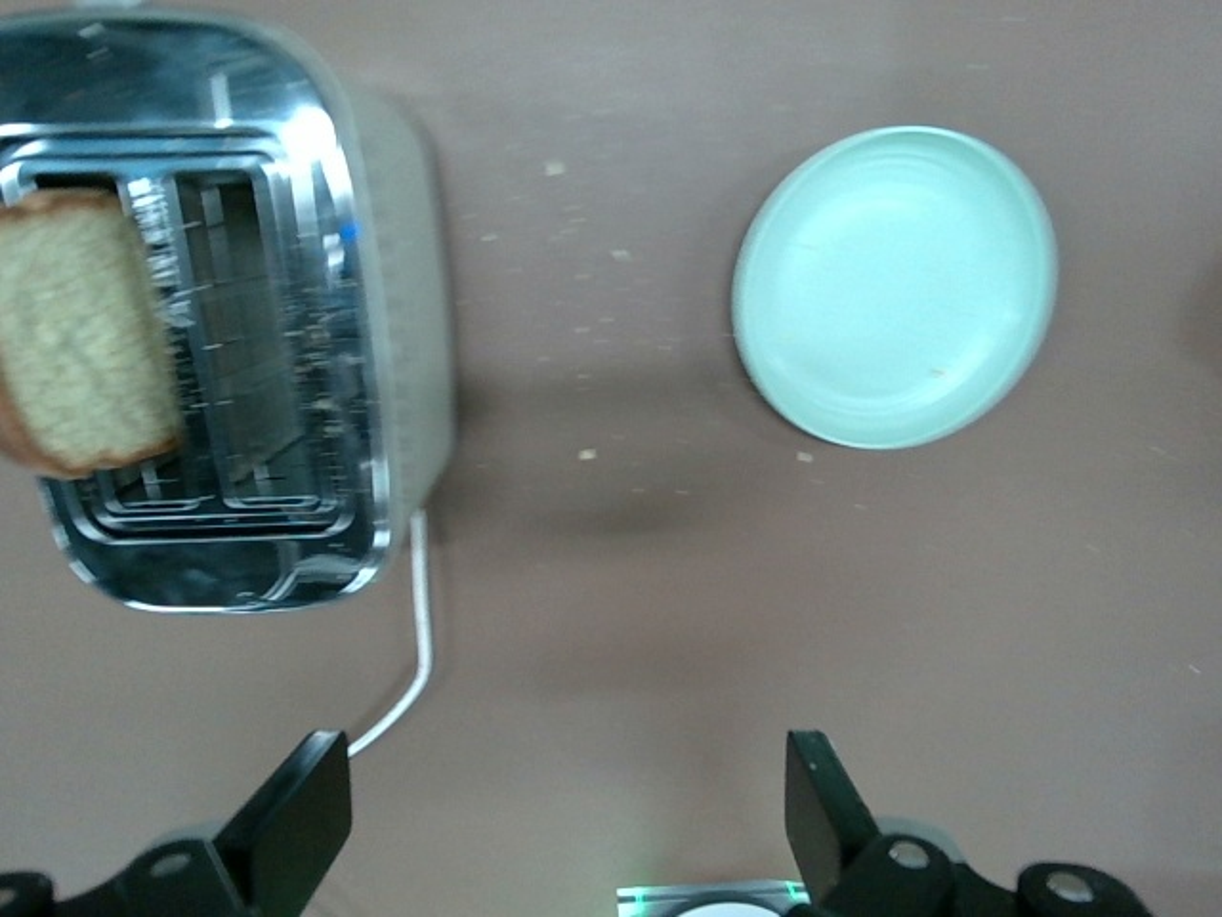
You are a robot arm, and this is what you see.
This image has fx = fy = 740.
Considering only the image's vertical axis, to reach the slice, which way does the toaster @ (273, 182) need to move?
down
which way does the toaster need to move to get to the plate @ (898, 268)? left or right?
right
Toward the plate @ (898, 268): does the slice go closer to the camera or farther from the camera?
farther
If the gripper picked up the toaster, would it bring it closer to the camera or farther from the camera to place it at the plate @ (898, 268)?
farther
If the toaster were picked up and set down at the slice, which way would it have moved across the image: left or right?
left
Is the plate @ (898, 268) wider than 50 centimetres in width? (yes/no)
no
